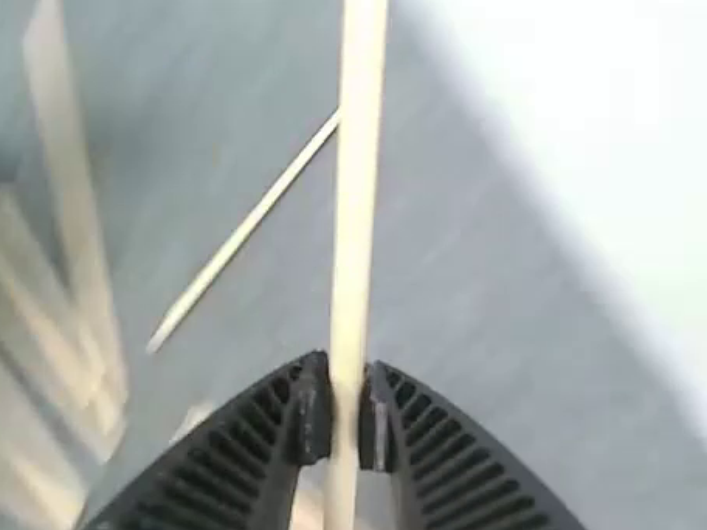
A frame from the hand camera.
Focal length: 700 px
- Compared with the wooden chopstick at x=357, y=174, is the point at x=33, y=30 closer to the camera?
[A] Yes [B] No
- B
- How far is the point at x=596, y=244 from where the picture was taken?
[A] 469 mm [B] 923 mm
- A
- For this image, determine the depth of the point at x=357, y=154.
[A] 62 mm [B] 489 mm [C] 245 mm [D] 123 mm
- D
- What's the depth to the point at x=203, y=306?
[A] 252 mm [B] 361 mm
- B
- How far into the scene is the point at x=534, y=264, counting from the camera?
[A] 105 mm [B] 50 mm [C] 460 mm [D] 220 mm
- C
